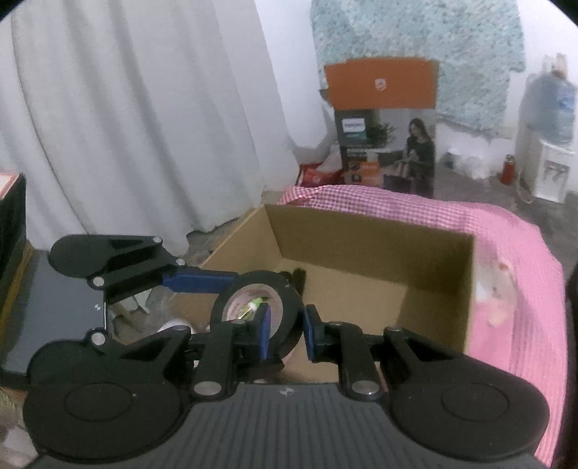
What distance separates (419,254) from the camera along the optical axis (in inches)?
12.63

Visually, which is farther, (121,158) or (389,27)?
(389,27)

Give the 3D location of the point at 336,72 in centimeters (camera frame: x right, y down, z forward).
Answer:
(17.7, -66.9, 87.3)

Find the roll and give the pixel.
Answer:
[258,307]

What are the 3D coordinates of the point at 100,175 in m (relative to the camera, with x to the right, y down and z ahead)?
(-0.763, -0.288, 0.866)

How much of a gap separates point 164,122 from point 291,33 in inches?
33.51

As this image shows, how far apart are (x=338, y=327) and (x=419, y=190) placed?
1.19 meters

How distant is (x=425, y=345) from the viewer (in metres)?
0.07

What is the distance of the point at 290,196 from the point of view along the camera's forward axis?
0.58m

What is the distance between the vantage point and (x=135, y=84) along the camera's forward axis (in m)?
0.85

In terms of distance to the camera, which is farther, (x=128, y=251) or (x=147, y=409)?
(x=128, y=251)

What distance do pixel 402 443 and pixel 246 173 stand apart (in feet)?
4.91

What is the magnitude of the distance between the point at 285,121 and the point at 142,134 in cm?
72.4

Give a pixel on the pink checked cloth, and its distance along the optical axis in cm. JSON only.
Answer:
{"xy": [506, 260], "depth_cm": 33.1}

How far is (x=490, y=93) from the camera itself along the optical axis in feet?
3.39

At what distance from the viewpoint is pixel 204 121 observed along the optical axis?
3.863 feet

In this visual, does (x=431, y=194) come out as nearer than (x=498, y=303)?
No

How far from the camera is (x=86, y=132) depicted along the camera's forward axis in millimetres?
757

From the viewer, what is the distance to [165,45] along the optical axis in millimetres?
868

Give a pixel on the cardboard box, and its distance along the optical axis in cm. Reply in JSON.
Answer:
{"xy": [361, 260], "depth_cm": 38.2}
